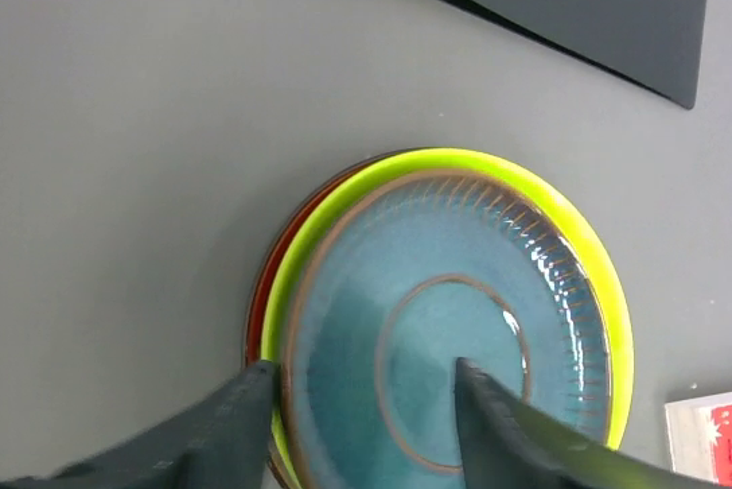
Q: is the teal plate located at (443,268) left of the jaws
(yes/no)
A: No
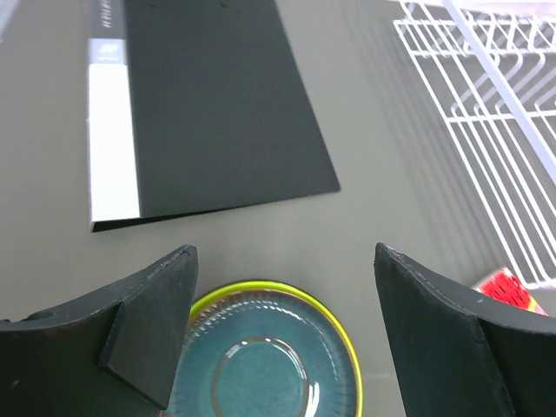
Q: is the teal plate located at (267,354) left of the jaws
(yes/no)
A: Yes
